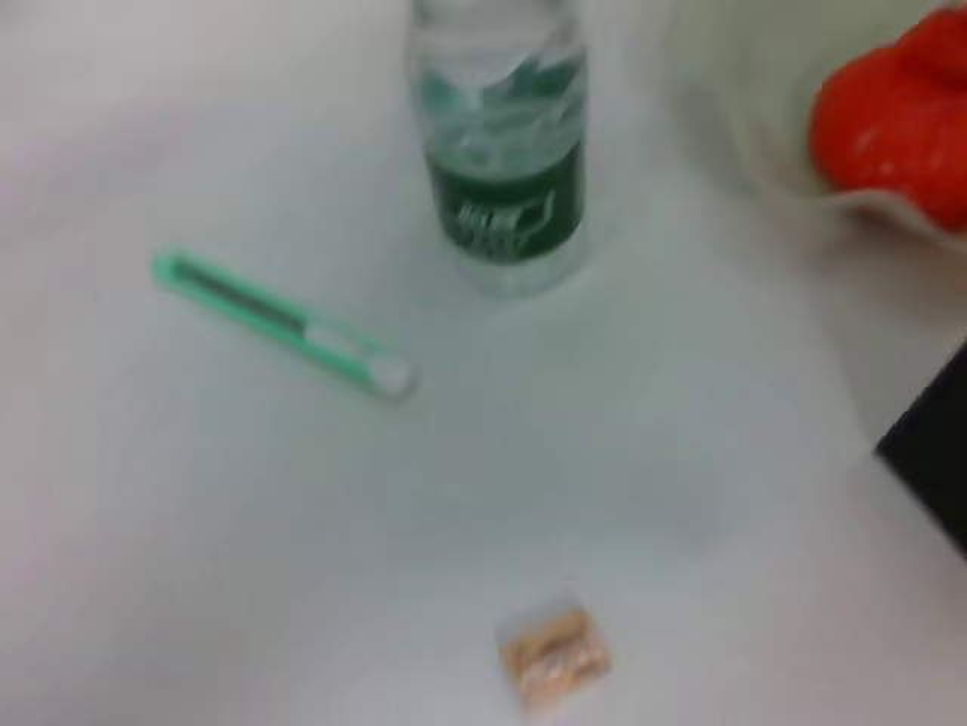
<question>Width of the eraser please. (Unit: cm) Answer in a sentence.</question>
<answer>The real width of the eraser is roughly 3.2 centimeters.</answer>
